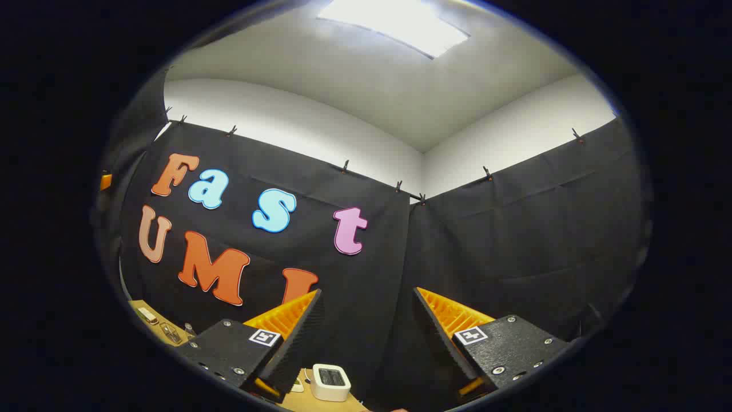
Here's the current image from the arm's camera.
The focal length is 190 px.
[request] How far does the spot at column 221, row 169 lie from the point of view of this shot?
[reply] ~62.4 cm
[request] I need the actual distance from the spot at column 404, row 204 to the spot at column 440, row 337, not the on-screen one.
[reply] ~84.6 cm
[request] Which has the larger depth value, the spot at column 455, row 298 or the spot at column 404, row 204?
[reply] the spot at column 404, row 204
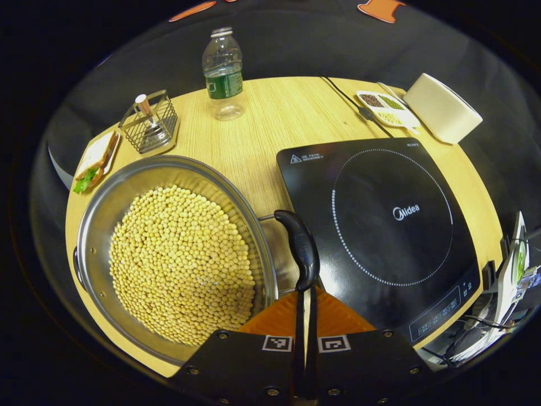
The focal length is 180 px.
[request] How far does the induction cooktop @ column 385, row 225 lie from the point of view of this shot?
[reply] ~15.6 cm
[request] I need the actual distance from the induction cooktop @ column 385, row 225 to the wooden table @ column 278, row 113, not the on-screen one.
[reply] ~28.9 cm
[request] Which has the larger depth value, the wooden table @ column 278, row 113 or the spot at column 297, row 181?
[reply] the wooden table @ column 278, row 113
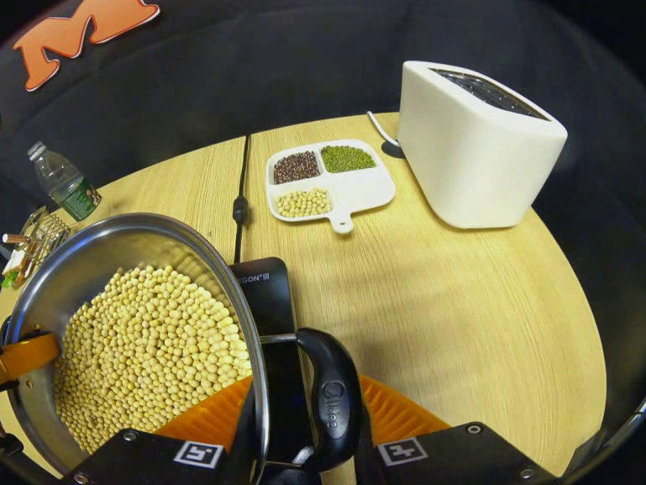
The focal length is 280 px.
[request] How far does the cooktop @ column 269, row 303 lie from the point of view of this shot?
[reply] ~17.3 cm
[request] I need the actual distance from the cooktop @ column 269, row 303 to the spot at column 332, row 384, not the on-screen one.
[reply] ~8.6 cm
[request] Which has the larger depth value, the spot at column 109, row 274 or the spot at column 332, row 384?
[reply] the spot at column 109, row 274
